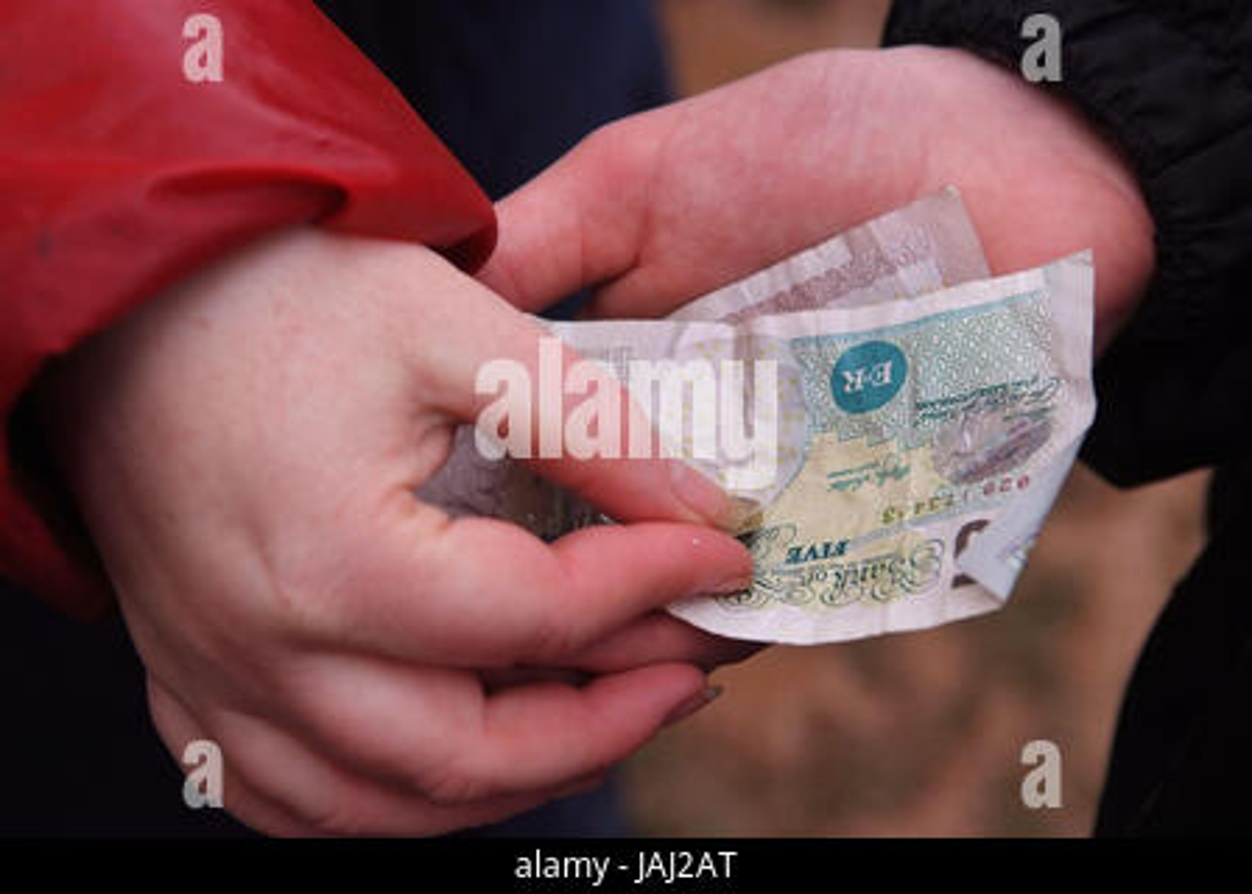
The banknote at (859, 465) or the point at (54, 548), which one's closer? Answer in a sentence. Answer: It's the point at (54, 548).
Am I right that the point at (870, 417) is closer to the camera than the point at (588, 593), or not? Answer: nope
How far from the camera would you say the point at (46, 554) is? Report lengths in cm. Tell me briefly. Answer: Around 27.4 centimetres.
